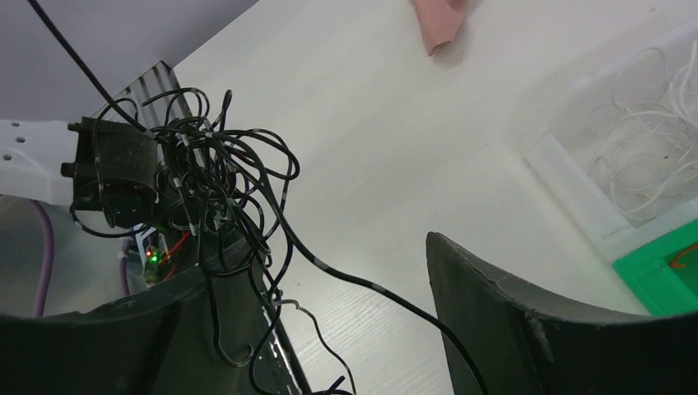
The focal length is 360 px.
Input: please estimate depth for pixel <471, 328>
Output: I'd say 96 mm.
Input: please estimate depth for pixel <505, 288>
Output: I'd say 86 mm.
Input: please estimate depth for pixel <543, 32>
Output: I'd say 375 mm.
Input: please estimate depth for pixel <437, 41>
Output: I'd say 372 mm.
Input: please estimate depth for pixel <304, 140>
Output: I'd say 431 mm.
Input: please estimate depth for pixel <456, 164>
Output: I'd say 354 mm.
